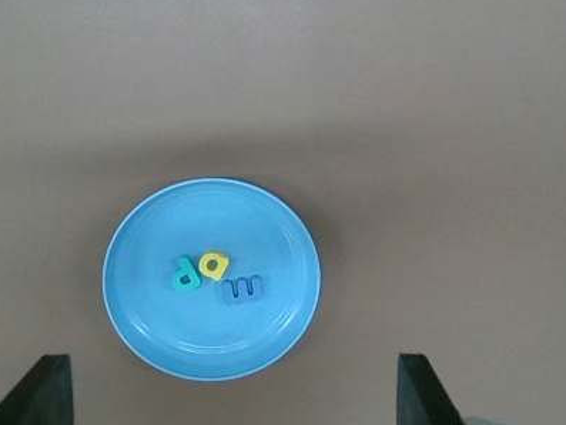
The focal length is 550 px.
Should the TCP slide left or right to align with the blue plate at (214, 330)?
Hmm, left.
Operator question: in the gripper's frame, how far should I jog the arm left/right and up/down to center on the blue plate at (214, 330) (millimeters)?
It's 45 millimeters left and 136 millimeters down.
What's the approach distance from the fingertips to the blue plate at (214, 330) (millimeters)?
That'd be 357 millimeters.
